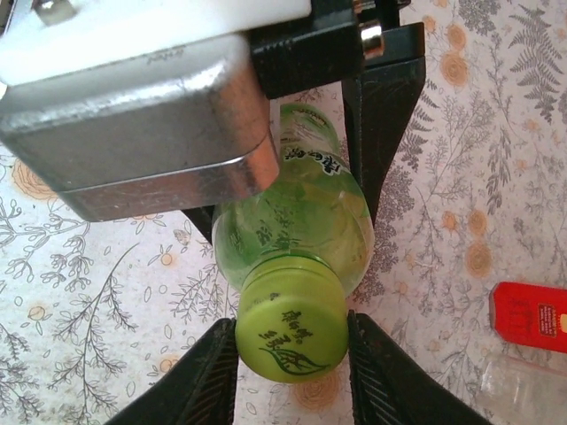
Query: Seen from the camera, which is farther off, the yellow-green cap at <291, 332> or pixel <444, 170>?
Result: I think pixel <444, 170>.
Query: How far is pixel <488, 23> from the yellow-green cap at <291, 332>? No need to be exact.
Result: They're about 49 cm apart.
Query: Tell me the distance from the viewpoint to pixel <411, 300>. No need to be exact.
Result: Estimated at 33 cm.
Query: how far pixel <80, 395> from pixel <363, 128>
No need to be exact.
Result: 25 cm
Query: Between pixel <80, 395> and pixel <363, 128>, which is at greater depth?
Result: Probably pixel <80, 395>.
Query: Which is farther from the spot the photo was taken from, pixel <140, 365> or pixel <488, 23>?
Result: Pixel <488, 23> is deeper.
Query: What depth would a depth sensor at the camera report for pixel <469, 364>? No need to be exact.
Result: It's 35 cm away.
